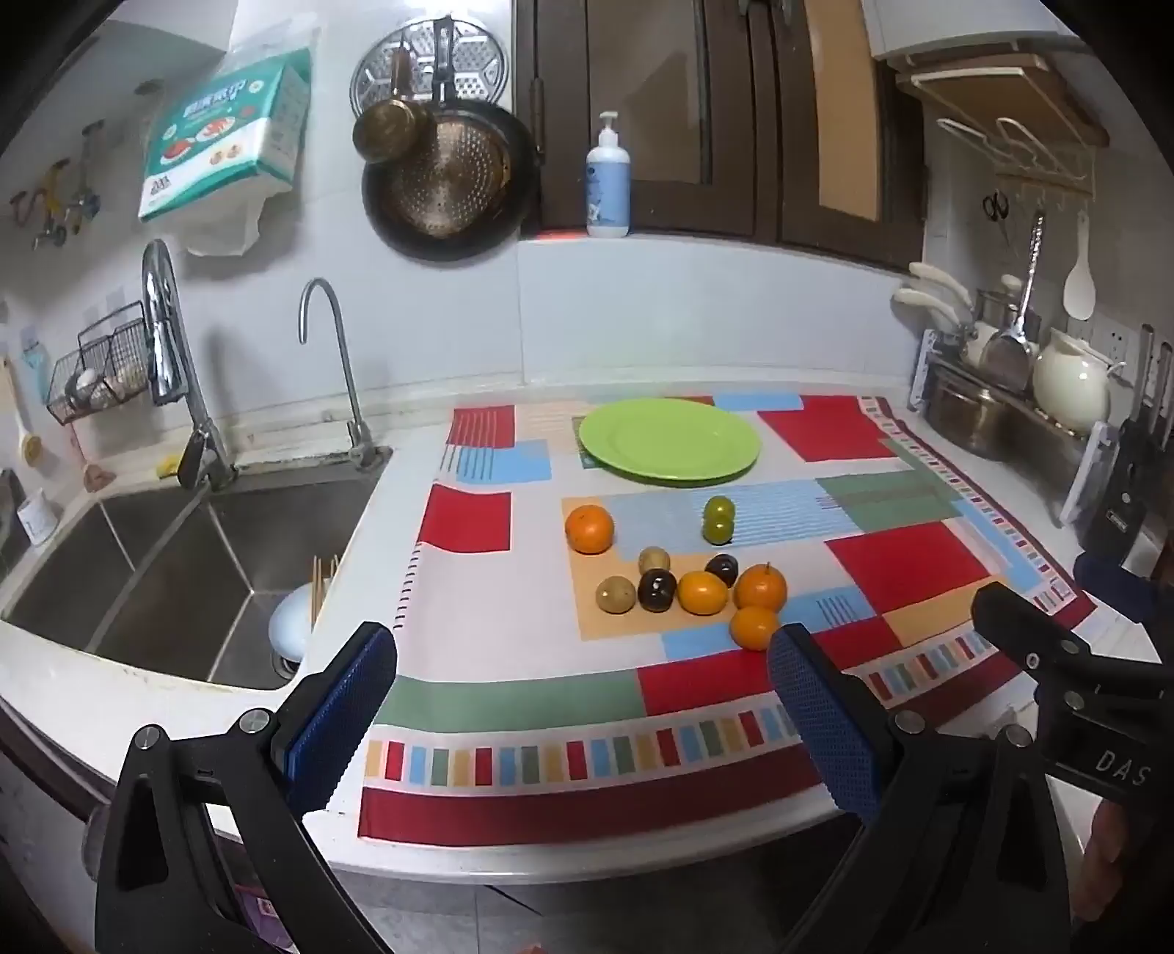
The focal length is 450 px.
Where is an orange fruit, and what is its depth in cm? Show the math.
Location: (588, 525)
Edges: (589, 504), (589, 554)
Span in the image = 554 − 504 = 50 px
Actual span ≈ 4.1 cm
Distance from the camera = focal length × actual span ÷ span in the image = 450 × 4.1 ÷ 50 = 36.9 cm
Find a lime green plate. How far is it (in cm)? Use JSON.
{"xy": [658, 439], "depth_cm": 55.3}
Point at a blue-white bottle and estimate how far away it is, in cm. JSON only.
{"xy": [609, 164], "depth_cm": 46.6}
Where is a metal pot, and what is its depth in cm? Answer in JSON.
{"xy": [963, 412], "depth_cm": 53.6}
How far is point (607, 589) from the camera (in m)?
0.32
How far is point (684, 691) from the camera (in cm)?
26.4
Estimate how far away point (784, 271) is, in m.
0.56
